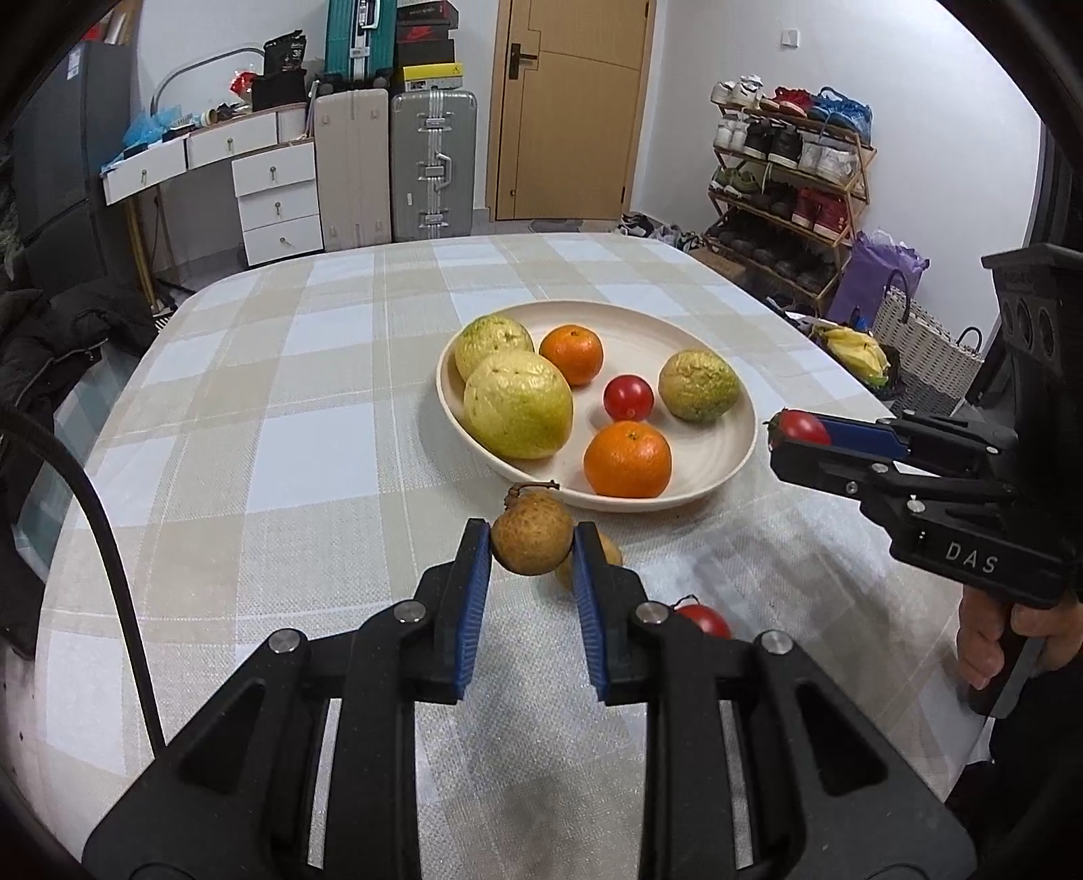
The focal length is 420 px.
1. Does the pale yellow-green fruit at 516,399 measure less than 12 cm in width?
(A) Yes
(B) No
A
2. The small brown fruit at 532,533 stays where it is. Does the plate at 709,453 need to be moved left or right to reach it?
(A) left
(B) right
A
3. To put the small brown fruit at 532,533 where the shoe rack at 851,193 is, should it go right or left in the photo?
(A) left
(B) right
B
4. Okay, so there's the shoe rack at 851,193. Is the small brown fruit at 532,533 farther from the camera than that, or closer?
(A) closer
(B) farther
A
